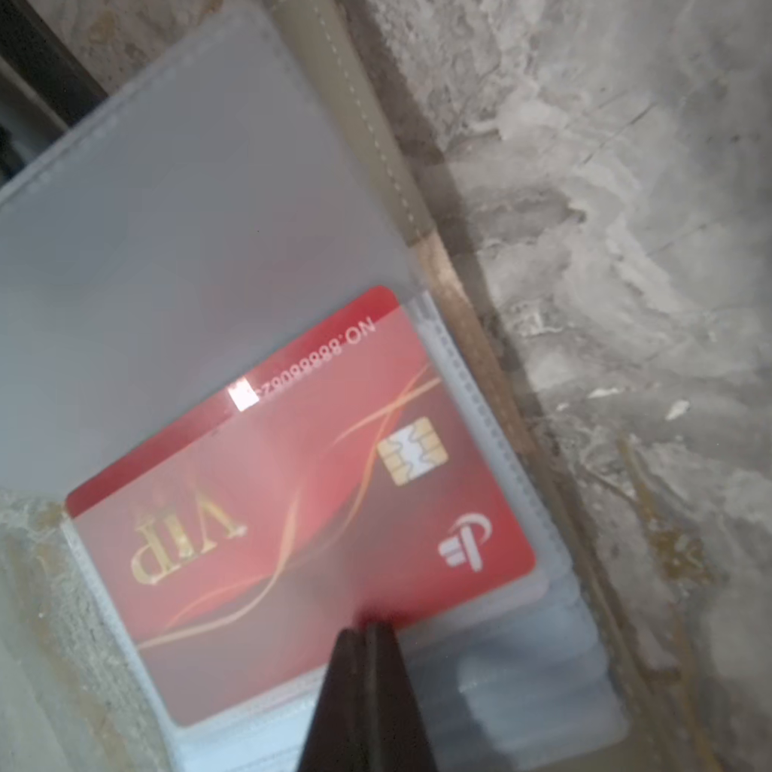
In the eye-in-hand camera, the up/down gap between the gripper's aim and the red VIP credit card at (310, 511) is 0.021m up.
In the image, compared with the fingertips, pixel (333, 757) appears lower.
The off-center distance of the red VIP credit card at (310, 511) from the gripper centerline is 0.008m left.
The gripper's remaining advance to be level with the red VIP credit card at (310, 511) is 0.013m.
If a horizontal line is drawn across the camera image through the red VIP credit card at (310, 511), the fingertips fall below it.
